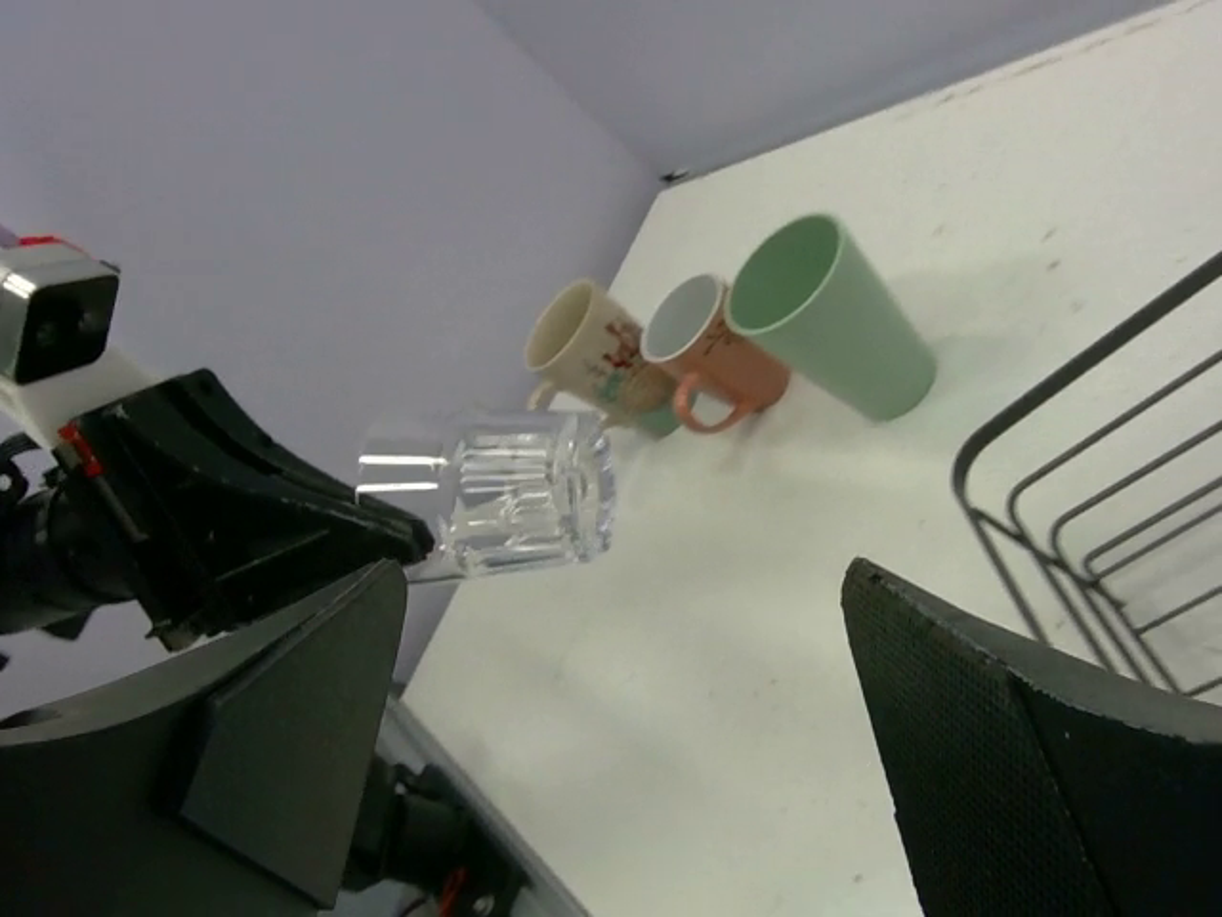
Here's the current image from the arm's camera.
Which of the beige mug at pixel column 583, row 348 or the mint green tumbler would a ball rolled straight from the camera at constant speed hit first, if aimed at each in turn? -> The mint green tumbler.
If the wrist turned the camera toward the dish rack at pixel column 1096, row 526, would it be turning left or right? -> Right.
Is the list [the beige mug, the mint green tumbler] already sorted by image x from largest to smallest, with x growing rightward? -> No.
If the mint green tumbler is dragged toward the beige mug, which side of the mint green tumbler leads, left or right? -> Left.
